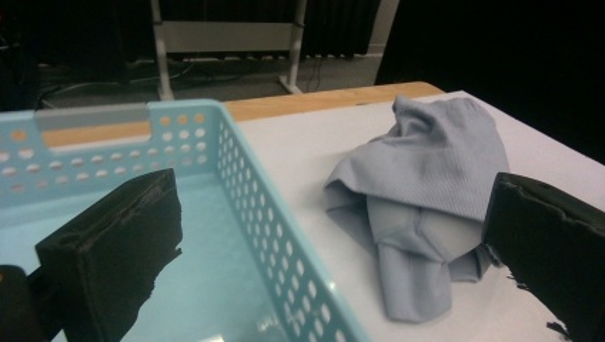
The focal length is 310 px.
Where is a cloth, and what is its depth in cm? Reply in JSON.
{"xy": [408, 188], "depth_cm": 25.0}
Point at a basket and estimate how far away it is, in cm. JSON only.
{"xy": [246, 288], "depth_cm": 23.9}
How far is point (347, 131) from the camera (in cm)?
45.6
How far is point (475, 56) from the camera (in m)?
1.12
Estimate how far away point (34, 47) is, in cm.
149.6
